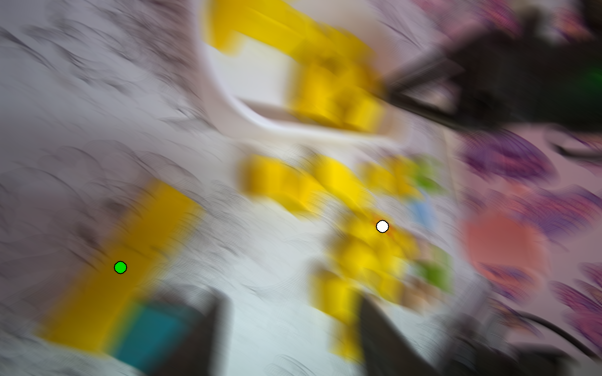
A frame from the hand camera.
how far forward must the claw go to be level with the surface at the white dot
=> 15.0cm
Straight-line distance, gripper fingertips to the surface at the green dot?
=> 10.3cm
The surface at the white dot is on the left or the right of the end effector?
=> Right
